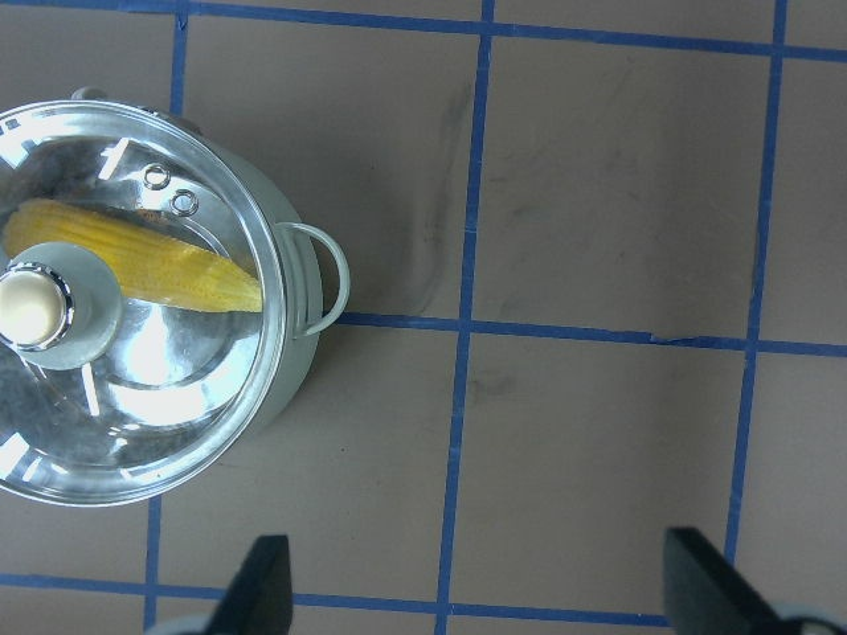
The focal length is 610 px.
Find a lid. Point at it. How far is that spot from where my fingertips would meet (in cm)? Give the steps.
Where the fingertips would meet: at (472, 543), depth ≈ 16.0 cm
Lid: at (134, 398), depth ≈ 43.1 cm
Forward = object depth − fingertip depth = 43.1 − 16.0 = 27.1 cm
Right of the fingertips ≈ -22.1 cm
Down from the fingertips ≈ 0.0 cm
Distance = √(forward² + right² + down²) = √(27.1² + (-22.1)² + 0.0²) = 35.0 cm
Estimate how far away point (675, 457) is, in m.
0.51
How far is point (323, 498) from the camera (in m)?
0.51
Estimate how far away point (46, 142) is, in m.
0.37
